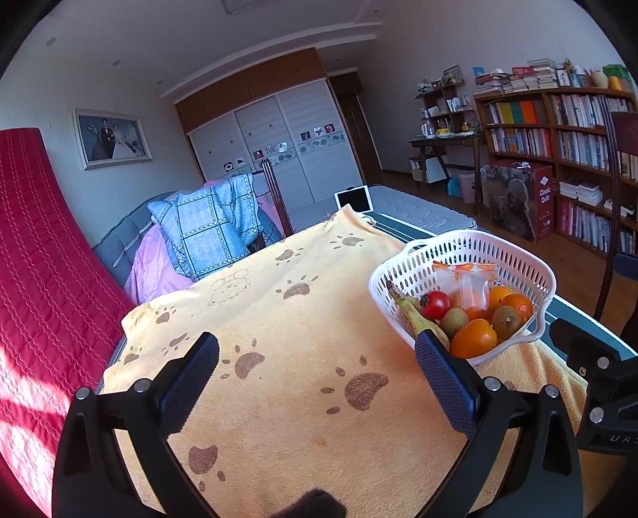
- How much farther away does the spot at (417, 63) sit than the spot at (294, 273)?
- 69.0 inches.
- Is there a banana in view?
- Yes.
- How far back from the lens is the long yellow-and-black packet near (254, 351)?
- Can't see any long yellow-and-black packet.
